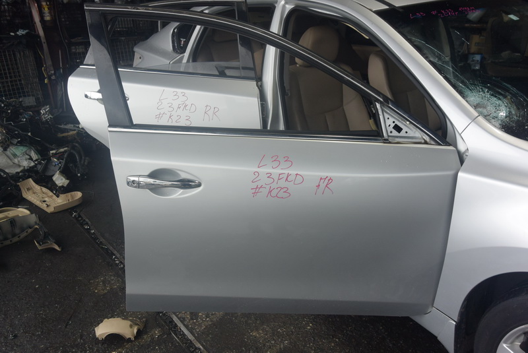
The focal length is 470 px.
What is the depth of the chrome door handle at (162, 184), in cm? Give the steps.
Edges: (126, 182), (201, 182)
Real size ~ 23.5 cm
Size in pixels = 201 - 126 = 75 px
Depth = focal length * real size / size in pixels = 470 * 23.5 / 75 = 147.3 cm
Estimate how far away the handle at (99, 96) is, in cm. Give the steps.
Edges: (84, 96), (128, 96)
Real size ~ 22.5 cm
Size in pixels = 128 - 84 = 44 px
Depth = focal length * real size / size in pixels = 470 * 22.5 / 44 = 240.3 cm
